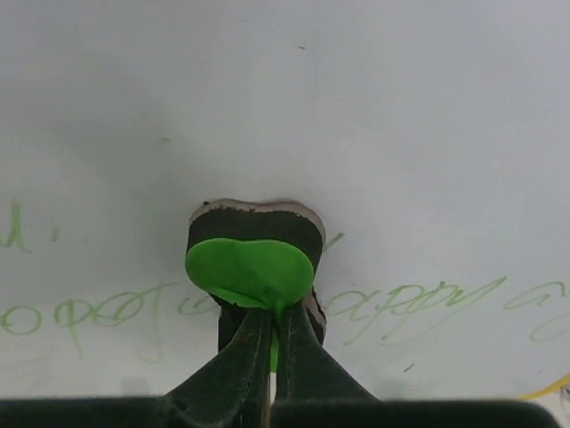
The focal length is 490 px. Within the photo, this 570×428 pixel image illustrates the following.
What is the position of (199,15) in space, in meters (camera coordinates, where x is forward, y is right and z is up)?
(0.095, -0.016, 0.038)

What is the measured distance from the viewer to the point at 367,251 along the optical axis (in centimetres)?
15.6

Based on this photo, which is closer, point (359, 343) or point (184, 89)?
point (184, 89)

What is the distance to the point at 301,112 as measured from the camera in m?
0.113

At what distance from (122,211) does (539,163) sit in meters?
0.115

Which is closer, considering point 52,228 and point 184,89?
point 184,89

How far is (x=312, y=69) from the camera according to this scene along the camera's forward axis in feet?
0.344

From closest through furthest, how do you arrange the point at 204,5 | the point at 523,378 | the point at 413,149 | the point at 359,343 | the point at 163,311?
the point at 204,5 < the point at 413,149 < the point at 163,311 < the point at 359,343 < the point at 523,378

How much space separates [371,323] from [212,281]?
89 mm

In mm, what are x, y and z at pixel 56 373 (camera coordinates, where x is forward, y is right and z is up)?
(218, -104, -73)

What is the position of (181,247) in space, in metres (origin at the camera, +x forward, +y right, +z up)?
(0.150, -0.032, -0.010)

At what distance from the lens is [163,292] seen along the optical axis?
0.559 ft

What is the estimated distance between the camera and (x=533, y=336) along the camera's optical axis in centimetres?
21.4

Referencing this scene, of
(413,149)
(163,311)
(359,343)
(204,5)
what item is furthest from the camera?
(359,343)

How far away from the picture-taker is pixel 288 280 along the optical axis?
5.10 inches

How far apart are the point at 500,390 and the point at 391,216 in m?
0.189

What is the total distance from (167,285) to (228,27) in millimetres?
97

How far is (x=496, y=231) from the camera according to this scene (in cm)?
15.1

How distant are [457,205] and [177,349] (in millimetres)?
132

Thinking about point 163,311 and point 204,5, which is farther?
point 163,311

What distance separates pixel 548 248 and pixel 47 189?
0.511 feet

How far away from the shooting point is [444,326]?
0.202 m

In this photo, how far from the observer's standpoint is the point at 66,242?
0.478ft
